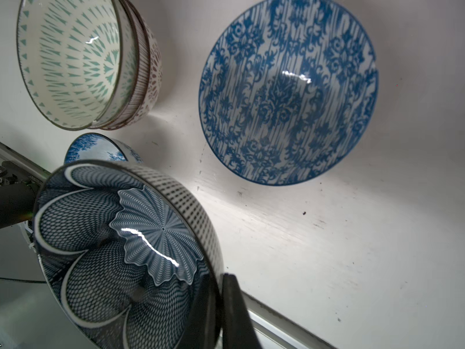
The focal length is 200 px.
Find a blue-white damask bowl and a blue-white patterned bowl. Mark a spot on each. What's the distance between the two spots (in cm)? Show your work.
Blue-white damask bowl: pixel (289, 83), depth ~ 17.1 cm
Blue-white patterned bowl: pixel (92, 146), depth ~ 22.7 cm
Gap across the image ~ 21.3 cm
Depth gap = 22.7 - 17.1 = 5.6 cm
Distance = sqrt(gap across the image**2 + depth gap**2) = sqrt(21.3**2 + 5.6**2) = 22.0 cm
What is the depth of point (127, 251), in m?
0.14
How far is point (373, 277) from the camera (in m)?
0.18
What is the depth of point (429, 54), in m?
0.14
